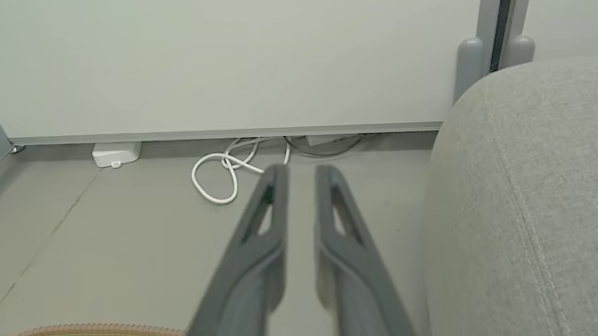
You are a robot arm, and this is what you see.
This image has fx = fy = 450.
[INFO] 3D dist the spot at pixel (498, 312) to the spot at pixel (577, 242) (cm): 6.2
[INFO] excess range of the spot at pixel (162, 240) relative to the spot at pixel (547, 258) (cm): 52.1
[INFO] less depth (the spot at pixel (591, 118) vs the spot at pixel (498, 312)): spot at pixel (498, 312)
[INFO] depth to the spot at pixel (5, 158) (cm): 102.8
